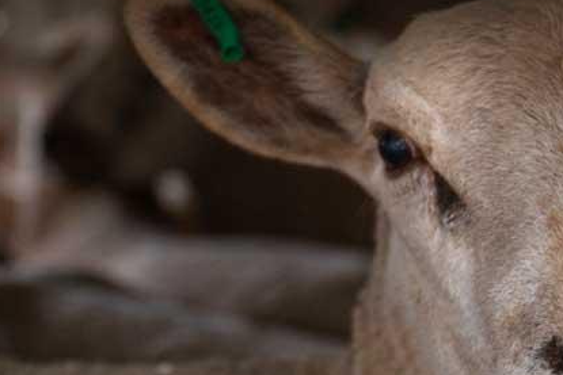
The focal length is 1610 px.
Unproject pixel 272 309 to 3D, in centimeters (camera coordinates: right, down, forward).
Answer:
(-3, 33, 434)

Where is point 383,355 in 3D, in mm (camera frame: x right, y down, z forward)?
(160, 265, 2535)

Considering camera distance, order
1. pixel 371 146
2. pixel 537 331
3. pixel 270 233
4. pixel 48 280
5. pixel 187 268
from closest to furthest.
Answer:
pixel 537 331 → pixel 371 146 → pixel 48 280 → pixel 187 268 → pixel 270 233

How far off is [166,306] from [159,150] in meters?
3.29

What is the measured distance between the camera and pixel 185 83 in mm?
2582

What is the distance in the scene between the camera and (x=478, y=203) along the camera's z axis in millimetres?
2177

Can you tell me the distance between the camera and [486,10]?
2.36m

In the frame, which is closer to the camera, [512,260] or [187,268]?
[512,260]

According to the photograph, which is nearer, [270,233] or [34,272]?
[34,272]

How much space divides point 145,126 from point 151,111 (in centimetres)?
8

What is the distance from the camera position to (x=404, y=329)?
248 centimetres

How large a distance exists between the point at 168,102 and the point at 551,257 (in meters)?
5.30

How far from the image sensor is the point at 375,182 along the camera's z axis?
256cm

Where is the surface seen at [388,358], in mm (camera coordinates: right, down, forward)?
(167, 267, 2519)

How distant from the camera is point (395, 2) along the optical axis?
703 centimetres

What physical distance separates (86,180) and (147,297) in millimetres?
3019

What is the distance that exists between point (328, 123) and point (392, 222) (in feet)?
0.93

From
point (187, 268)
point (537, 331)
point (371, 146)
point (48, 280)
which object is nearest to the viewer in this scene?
point (537, 331)

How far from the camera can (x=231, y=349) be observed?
10.7ft

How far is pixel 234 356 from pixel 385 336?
653 millimetres

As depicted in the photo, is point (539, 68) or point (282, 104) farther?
point (282, 104)

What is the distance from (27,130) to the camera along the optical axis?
8000 millimetres

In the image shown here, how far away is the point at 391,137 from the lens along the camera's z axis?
241 centimetres
